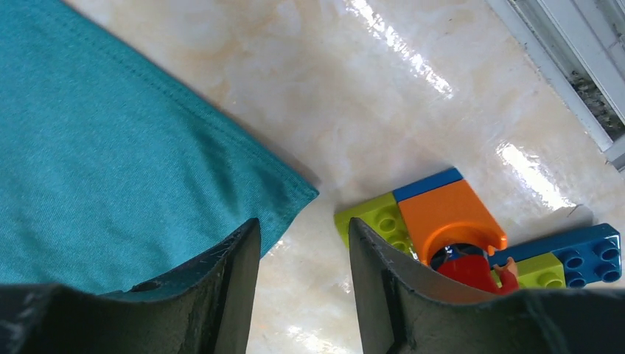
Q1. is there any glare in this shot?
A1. yeah, there are bright reflections on the shiny floor surface, mostly toward the top and right.

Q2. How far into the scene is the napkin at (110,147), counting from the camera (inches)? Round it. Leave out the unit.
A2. 6

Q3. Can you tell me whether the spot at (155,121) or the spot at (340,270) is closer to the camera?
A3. spot at (155,121)

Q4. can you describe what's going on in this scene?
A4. a black two-fingered gripper is reaching in from the bottom over a glossy beige marbled surface. a teal cloth covers the left side, and colorful toy bricks in green, blue, orange and red sit at the lower right. part of a pale metal or plastic track shows in the top right corner.

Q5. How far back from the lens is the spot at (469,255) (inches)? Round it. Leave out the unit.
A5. 6

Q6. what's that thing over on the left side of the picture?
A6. a teal cloth

